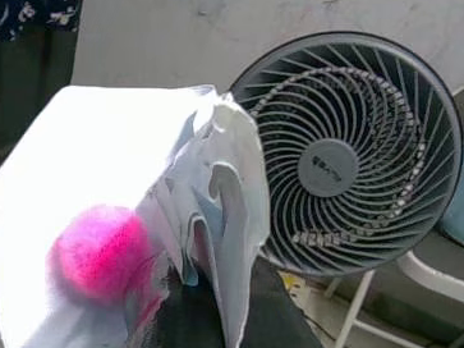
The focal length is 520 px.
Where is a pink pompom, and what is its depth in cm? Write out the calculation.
Position in the image: (101, 253)
Endpoints: (63, 283), (146, 227)
Size in the image = √((146 - 63)² + (283 - 227)²) = 100 px
Real size ≈ 2.2 cm
Distance = focal length · real size / size in the image = 520 · 2.2 / 100 = 11.4 cm
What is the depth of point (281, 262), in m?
0.586
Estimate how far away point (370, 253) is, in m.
0.554
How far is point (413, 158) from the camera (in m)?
0.518
